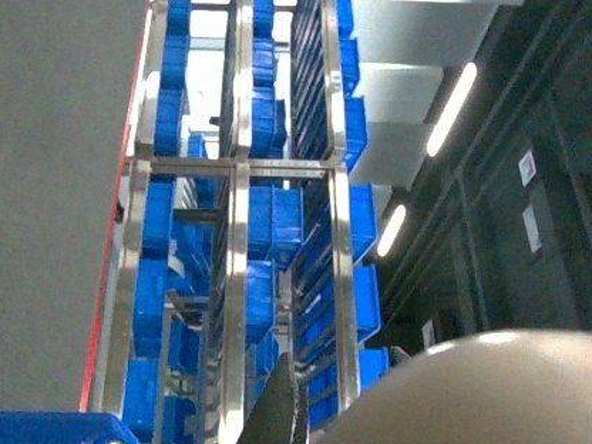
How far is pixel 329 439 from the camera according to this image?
0.081m

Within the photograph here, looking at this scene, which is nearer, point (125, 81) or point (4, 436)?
point (4, 436)

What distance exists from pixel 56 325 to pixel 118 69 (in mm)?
340

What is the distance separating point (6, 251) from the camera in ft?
1.260

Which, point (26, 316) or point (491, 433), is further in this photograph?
point (26, 316)

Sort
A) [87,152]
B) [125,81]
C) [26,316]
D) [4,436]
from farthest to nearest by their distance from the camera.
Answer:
[125,81], [87,152], [26,316], [4,436]

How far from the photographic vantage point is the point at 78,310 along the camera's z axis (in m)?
0.576

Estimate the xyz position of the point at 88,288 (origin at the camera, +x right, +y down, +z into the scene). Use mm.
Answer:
(-225, 72, 609)

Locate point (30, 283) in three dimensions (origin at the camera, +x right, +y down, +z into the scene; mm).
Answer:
(-206, 48, 432)

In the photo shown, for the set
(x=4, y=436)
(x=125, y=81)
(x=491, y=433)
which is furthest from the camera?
(x=125, y=81)

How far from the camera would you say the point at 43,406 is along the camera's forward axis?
1.573ft

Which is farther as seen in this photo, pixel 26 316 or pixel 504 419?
pixel 26 316

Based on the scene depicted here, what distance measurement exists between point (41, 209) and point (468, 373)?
44.0 centimetres

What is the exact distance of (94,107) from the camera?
599mm

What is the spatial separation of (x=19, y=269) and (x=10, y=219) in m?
0.044

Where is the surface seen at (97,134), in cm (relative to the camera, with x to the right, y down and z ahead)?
(-21.7, -9.5, 61.7)

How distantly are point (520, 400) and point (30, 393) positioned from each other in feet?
1.506

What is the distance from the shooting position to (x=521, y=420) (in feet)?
0.225

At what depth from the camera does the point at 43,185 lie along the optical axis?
17.80 inches

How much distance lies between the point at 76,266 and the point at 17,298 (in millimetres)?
149

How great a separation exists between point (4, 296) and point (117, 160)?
351 millimetres

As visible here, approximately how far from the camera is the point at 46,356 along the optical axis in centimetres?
48.0

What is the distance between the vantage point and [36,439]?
314 mm
